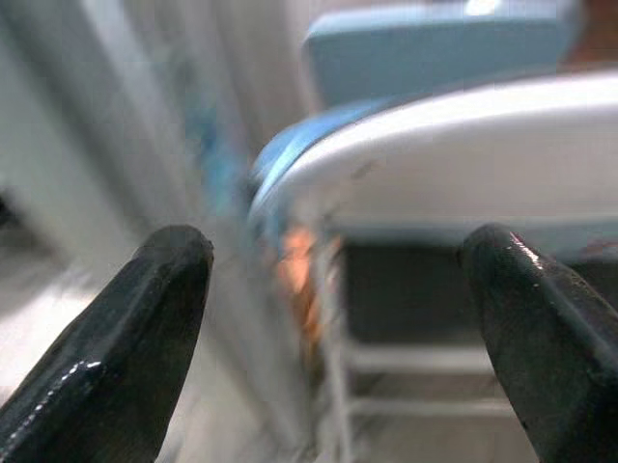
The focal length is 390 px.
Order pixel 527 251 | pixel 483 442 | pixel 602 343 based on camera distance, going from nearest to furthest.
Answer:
1. pixel 602 343
2. pixel 527 251
3. pixel 483 442

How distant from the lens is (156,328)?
2.69 inches

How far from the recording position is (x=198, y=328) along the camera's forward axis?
92 mm

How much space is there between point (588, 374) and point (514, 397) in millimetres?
22

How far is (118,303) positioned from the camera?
0.217 feet

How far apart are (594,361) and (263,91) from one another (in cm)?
87.6

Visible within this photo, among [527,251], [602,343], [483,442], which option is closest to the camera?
[602,343]

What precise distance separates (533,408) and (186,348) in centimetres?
6.9

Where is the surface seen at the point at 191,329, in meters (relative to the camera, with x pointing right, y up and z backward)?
(-0.025, -0.022, -0.085)

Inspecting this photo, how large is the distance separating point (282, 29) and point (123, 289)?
92.7 cm

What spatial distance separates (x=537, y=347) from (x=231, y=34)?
0.929 meters

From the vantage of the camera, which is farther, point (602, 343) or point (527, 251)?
point (527, 251)

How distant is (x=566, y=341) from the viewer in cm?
6.4

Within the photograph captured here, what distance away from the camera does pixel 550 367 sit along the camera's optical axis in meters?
0.068

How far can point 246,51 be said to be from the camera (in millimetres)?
865

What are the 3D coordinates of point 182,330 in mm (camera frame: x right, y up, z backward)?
(-25, -21, -79)

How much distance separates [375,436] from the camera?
829 mm

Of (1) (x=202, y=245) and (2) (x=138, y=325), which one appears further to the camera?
(1) (x=202, y=245)

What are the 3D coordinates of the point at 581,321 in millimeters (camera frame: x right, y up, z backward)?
(44, -15, -63)

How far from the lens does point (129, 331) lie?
0.062 m

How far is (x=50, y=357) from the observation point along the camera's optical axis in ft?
0.191

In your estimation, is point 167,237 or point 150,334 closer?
point 150,334

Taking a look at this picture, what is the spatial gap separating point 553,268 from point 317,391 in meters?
0.850
